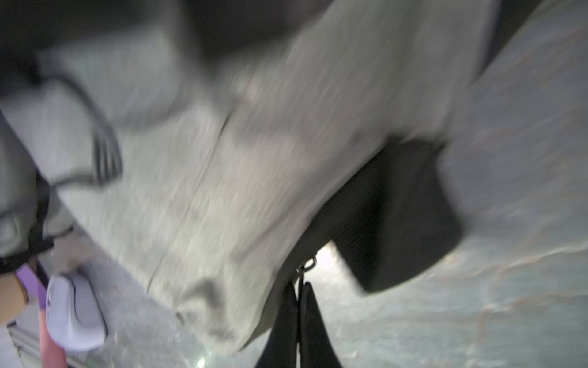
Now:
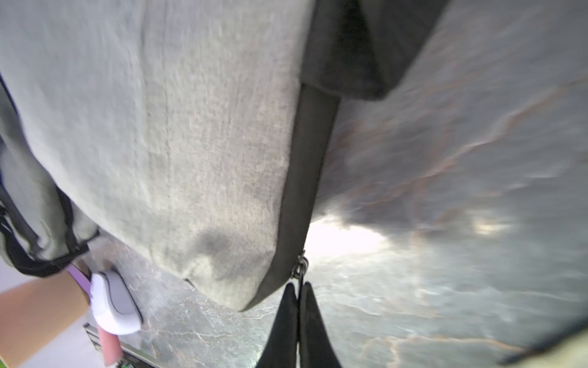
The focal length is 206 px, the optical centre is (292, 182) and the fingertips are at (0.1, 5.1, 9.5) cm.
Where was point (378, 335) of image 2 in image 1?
out of view
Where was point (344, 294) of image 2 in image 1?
[388, 351]
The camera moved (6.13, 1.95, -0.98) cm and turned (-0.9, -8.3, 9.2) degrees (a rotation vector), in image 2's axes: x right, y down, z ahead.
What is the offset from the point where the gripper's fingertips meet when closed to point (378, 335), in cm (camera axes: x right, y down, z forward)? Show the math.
In image 1: out of view, so can't triangulate
Depth by eye ≈ 12.9 cm
Right of the camera ≈ 5.4 cm
Down from the camera ≈ 9.0 cm
From the fingertips = (right, down, depth) - fingertips = (5.4, 9.0, 12.9) - (0.1, 5.1, 9.5) = (5.3, 3.9, 3.4) cm
Is that point where the fingertips would close? no
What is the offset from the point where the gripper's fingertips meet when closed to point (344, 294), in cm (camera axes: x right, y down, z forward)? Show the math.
In image 1: (388, 351)
Lens distortion: small
With the camera's turn undone = (388, 351) rotated by (0.9, 8.3, -9.2) degrees = (454, 340)
Shift in x = 454 - 344 = 110 px
Pixels from centre = 454 - 292 = 162 px
Depth = (focal length * move right - pixels from centre * move ahead) / shift = (206 * 6.13 - 162 * (-0.98)) / 110 = (1262.78 - (-158.76)) / 110 = 1421.54 / 110 = 12.9 cm
Right of the camera ≈ 3.3 cm
Down from the camera ≈ 6.6 cm
From the fingertips = (right, down, depth) - fingertips = (3.3, 6.6, 12.9) - (0.1, 5.1, 9.5) = (3.2, 1.5, 3.4) cm
Is that point where the fingertips would close? no
